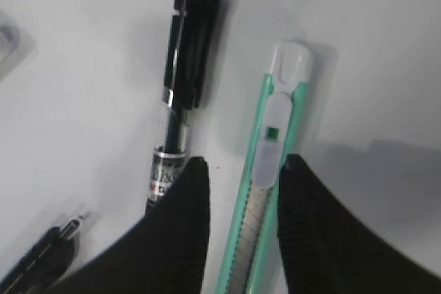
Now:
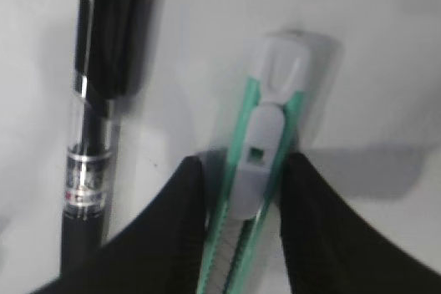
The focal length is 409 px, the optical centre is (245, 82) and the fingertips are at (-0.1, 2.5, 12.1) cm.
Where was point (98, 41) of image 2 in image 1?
[182, 64]
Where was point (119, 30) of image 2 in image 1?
[197, 57]
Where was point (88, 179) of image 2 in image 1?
[169, 173]
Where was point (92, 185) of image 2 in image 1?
[171, 177]
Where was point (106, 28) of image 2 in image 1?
[188, 55]
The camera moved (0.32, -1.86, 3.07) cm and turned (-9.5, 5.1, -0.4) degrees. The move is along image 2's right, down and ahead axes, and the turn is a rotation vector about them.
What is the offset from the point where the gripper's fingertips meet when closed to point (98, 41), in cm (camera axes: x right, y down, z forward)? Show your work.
In image 1: (182, 64)
Lens distortion: small
Without the rotation = (182, 64) rotated by (9.5, -5.1, 0.4) degrees = (143, -7)
Shift in y = -7 - 41 = -48 px
Pixels from centre = -7 - 82 = -89 px
Depth = (focal length * move down - pixels from centre * move ahead) / shift = (409 * (-1.86) - (-89) * 3.07) / (-48) = (-760.74 - (-273.23)) / (-48) = -487.51 / (-48) = 10.2 cm
Right of the camera = (x - centre x) * depth / focal length = (98 - 245) * 10.2 / 409 = -3.7 cm
Down from the camera = (y - centre y) * depth / focal length = (41 - 82) * 10.2 / 409 = -1.0 cm
From the fingertips = (right, down, depth) - fingertips = (-3.7, -1.0, 10.2) - (-0.1, 2.5, 12.1) = (-3.6, -3.5, -1.9) cm
Would the fingertips close on that exact spot? no
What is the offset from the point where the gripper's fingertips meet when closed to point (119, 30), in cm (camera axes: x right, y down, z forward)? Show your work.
In image 1: (197, 57)
Lens distortion: small
Without the rotation = (197, 57) rotated by (9.5, -5.1, 0.4) degrees = (158, -14)
Shift in y = -14 - 30 = -44 px
Pixels from centre = -14 - 82 = -96 px
Depth = (focal length * move down - pixels from centre * move ahead) / shift = (409 * (-1.86) - (-96) * 3.07) / (-44) = (-760.74 - (-294.72)) / (-44) = -466.02 / (-44) = 10.6 cm
Right of the camera = (x - centre x) * depth / focal length = (119 - 245) * 10.6 / 409 = -3.3 cm
Down from the camera = (y - centre y) * depth / focal length = (30 - 82) * 10.6 / 409 = -1.3 cm
From the fingertips = (right, down, depth) - fingertips = (-3.3, -1.3, 10.6) - (-0.1, 2.5, 12.1) = (-3.2, -3.8, -1.5) cm
Would the fingertips close on that exact spot? no
